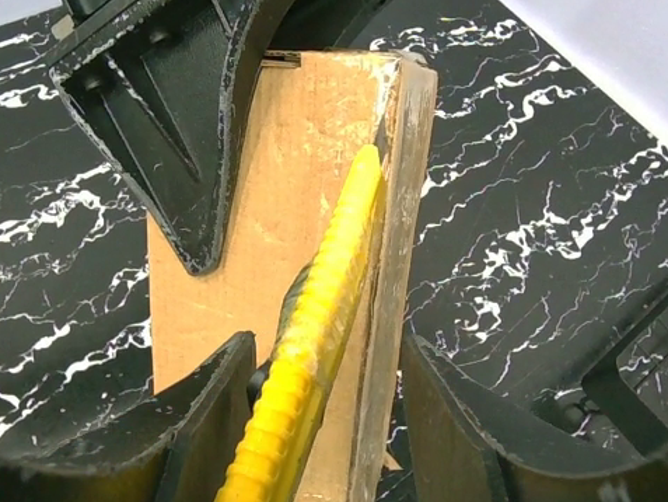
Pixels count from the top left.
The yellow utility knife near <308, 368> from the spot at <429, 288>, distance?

About 39.2 cm apart.

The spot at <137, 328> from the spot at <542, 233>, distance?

About 38.2 cm apart.

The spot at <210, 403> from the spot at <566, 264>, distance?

About 49.0 cm apart.

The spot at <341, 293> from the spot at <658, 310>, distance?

About 41.1 cm apart.

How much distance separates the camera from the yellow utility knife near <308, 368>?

Approximately 10.7 cm.

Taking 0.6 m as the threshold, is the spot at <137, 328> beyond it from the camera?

no

